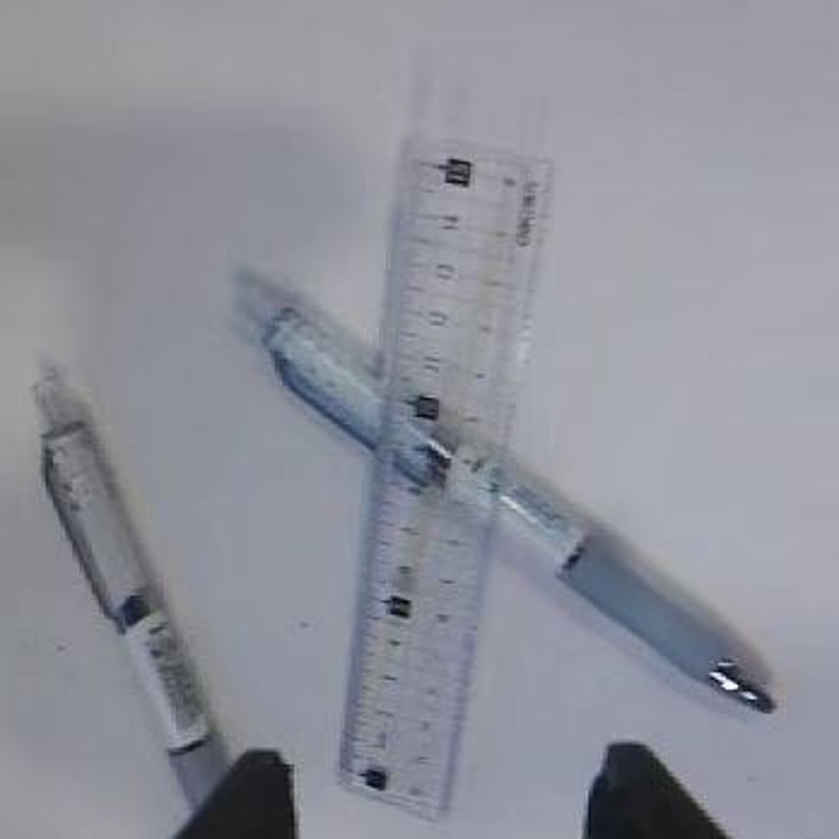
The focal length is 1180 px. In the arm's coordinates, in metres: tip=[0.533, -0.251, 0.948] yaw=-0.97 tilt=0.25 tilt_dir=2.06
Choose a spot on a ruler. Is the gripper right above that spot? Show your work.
Ruler: pixel (473, 203)
Going straight down, the gripper lands at: (590, 387)
Error right in the image ~ -0.026 m
Error up in the image ~ 0.038 m
Image right, in the arm's axes = (cos(yaw), sin(yaw)) = (cos(-0.97), sin(-0.97)) = (0.565, -0.825)
Image up, in the arm's axes = (-sin(yaw), cos(yaw)) = (0.825, 0.565)
Move = error right * image right + error up * image up = -0.026 * (0.565, -0.825) + 0.038 * (0.825, 0.565) = (0.017, 0.043) m
Goal = tip + move = (0.533, -0.251) + (0.017, 0.043) = (0.550, -0.208) m
Length of the move = sqrt(0.017**2 + 0.043**2) = 0.046 m
Lined up (within 0.02 m)? 0.046 >= 0.02, so no
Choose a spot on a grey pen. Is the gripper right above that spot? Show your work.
Grey pen: pixel (83, 488)
Going straight down, the gripper lands at: (590, 387)
Error right in the image ~ -0.119 m
Error up in the image ~ -0.031 m
Image right, in the arm's axes = (cos(yaw), sin(yaw)) = (cos(-0.97), sin(-0.97)) = (0.565, -0.825)
Image up, in the arm's axes = (-sin(yaw), cos(yaw)) = (0.825, 0.565)
Move = error right * image right + error up * image up = -0.119 * (0.565, -0.825) + (-0.031) * (0.825, 0.565) = (-0.093, 0.081) m
Goal = tip + move = (0.533, -0.251) + (-0.093, 0.081) = (0.440, -0.170) m
Length of the move = sqrt((-0.093)**2 + 0.081**2) = 0.123 m
Lined up (within 0.02 m)? 0.123 >= 0.02, so no
